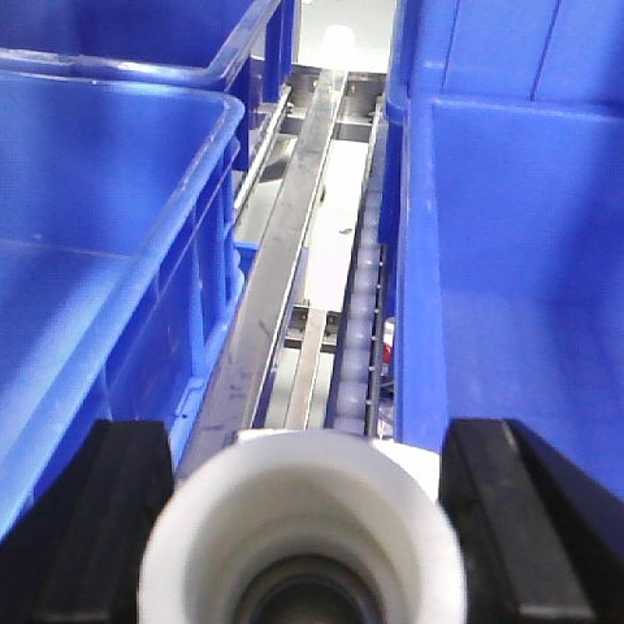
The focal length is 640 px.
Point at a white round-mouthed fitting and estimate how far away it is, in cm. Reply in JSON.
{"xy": [299, 520], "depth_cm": 10.1}
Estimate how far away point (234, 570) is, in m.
0.099
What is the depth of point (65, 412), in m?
0.250
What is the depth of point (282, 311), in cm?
52.6
